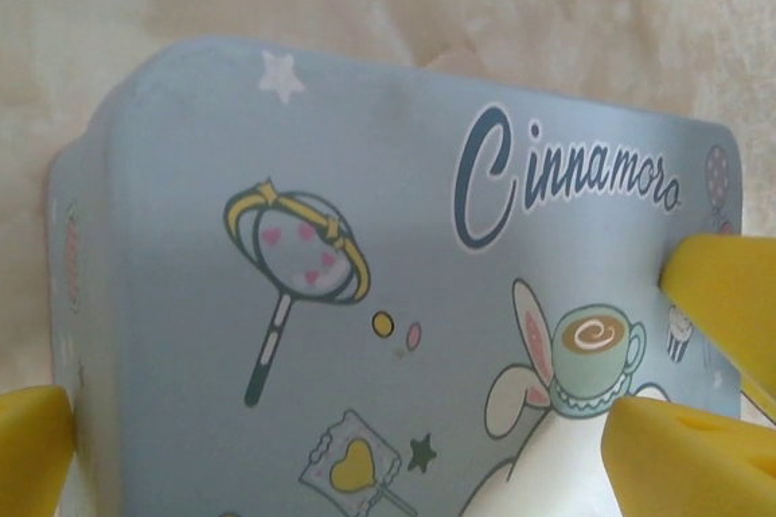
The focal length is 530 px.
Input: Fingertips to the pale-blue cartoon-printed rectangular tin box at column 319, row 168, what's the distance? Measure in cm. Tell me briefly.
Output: Around 4.7 centimetres, I'd say.
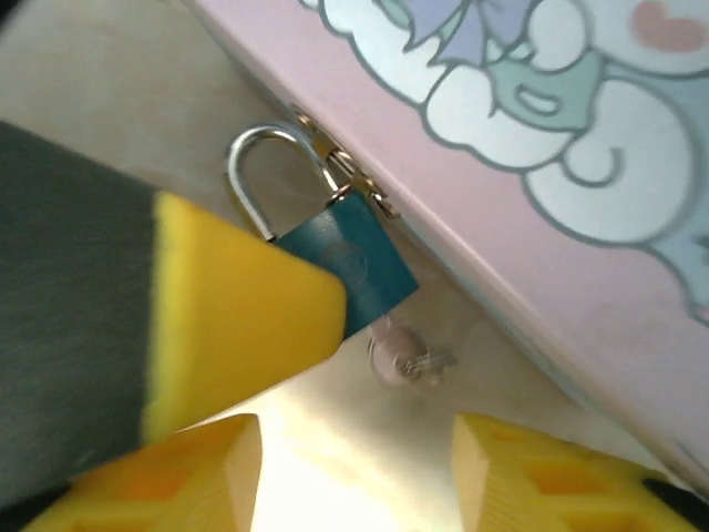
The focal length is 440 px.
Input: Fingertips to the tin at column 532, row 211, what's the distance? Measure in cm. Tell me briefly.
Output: Around 6.1 centimetres, I'd say.
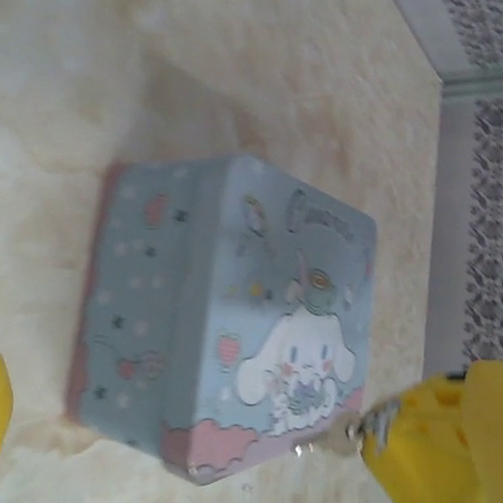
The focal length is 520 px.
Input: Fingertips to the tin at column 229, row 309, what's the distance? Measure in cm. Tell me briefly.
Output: Around 10.9 centimetres, I'd say.
